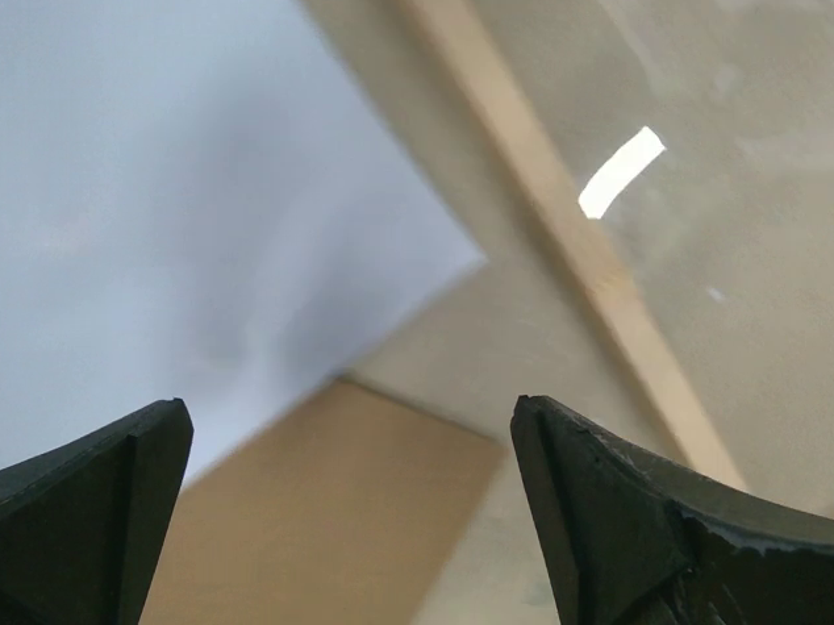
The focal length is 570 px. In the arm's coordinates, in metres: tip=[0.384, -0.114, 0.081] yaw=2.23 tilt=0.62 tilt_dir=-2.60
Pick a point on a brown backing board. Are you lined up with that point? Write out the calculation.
Brown backing board: pixel (315, 533)
Going straight down, the gripper lands at: (346, 341)
Offset right in the picture ≈ -0.013 m
Offset up in the picture ≈ -0.081 m
Picture right, in the arm's axes = (cos(yaw), sin(yaw)) = (cos(2.23), sin(2.23)) = (-0.612, 0.790)
Picture up, in the arm's axes = (-sin(yaw), cos(yaw)) = (-0.790, -0.612)
Move = offset right · picture right + offset up · picture up = -0.013 · (-0.612, 0.790) + (-0.081) · (-0.790, -0.612) = (0.072, 0.039) m
Target = tip + move = (0.384, -0.114) + (0.072, 0.039) = (0.456, -0.075) m
Length of the move = √(0.072² + 0.039²) = 0.082 m
Lined up (within 0.02 m)? 0.082 ≥ 0.02, so no
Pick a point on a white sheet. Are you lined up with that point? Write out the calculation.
White sheet: pixel (136, 223)
Going straight down, the gripper lands at: (346, 341)
Offset right in the picture ≈ -0.073 m
Offset up in the picture ≈ 0.045 m
Picture right, in the arm's axes = (cos(yaw), sin(yaw)) = (cos(2.23), sin(2.23)) = (-0.612, 0.790)
Picture up, in the arm's axes = (-sin(yaw), cos(yaw)) = (-0.790, -0.612)
Move = offset right · picture right + offset up · picture up = -0.073 · (-0.612, 0.790) + 0.045 · (-0.790, -0.612) = (0.009, -0.085) m
Target = tip + move = (0.384, -0.114) + (0.009, -0.085) = (0.393, -0.199) m
Length of the move = √(0.009² + (-0.085)²) = 0.085 m
Lined up (within 0.02 m)? 0.085 ≥ 0.02, so no
